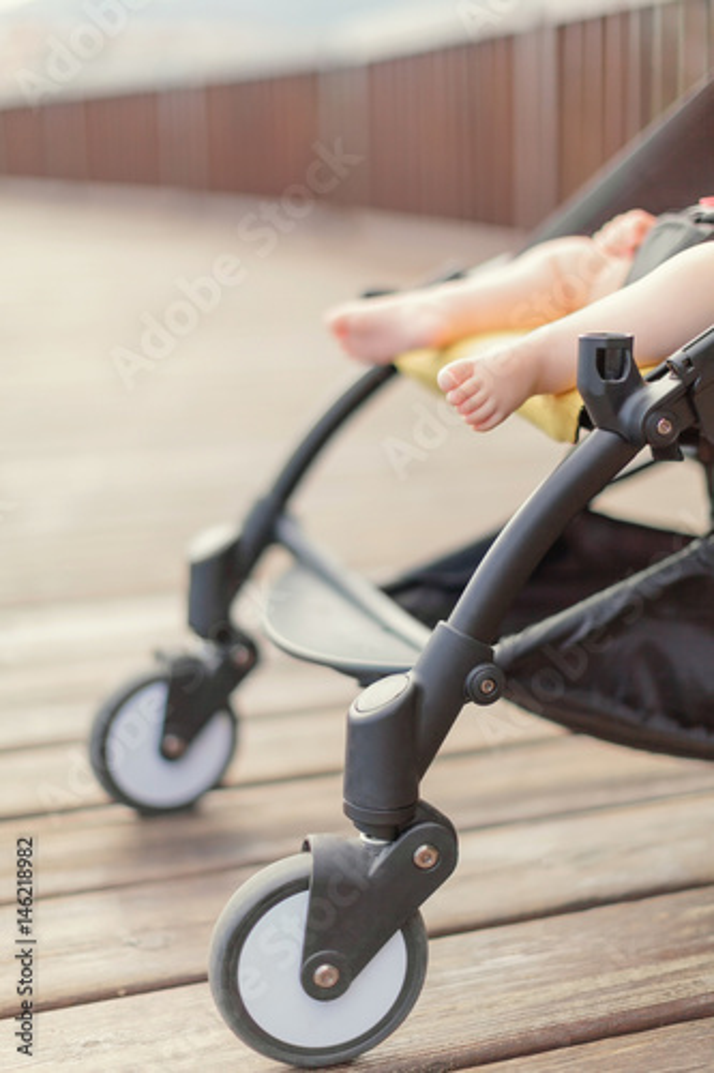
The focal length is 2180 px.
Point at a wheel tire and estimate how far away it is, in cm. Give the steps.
Pixel: (277, 975)
Edges: (215, 930), (397, 1024)
Size in pixels = √((397 − 215)² + (1024 − 930)²) = 205 px
Actual size ≈ 12.8 cm
Distance = focal length × actual size / size in pixels = 2180 × 12.8 / 205 = 136.1 cm
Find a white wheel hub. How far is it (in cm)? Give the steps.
Pixel: (290, 996)
Edges: (239, 960), (391, 1007)
Size in pixels = √((391 − 239)² + (1007 − 960)²) = 159 px
Actual size ≈ 10.0 cm
Distance = focal length × actual size / size in pixels = 2180 × 10.0 / 159 = 137.1 cm
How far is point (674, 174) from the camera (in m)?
1.659
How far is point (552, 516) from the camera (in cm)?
135.3
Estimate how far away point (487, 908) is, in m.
1.583
